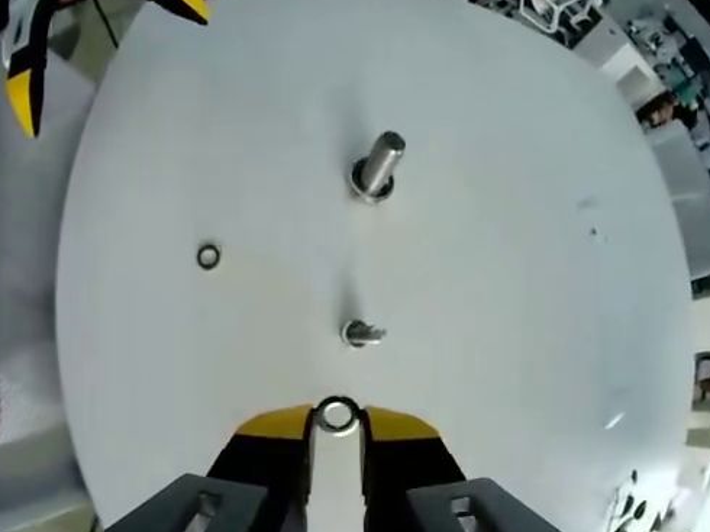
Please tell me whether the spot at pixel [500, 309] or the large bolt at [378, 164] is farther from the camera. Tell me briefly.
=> The spot at pixel [500, 309] is deeper.
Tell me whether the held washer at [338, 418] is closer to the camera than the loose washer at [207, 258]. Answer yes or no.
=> yes
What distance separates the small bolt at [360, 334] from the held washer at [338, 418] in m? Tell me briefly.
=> Around 0.091 metres.
